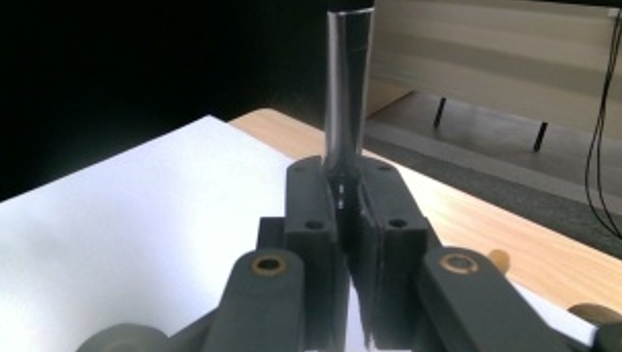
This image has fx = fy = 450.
Input: What's the z-distance of point (586, 146) from the camera in centimeters? Round it. Answer in JSON.
Output: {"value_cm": 169}
Input: Point (481, 279) is how far from the camera in centimeters? Round it. Answer in JSON.
Output: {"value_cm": 7}
Input: Quick one: depth of point (406, 273) in centimeters? Round it. Answer in JSON.
Output: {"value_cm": 8}
Input: Guess how far point (76, 334) is from the lens. Measure in centimeters. Round it. Answer in JSON.
Output: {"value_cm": 35}
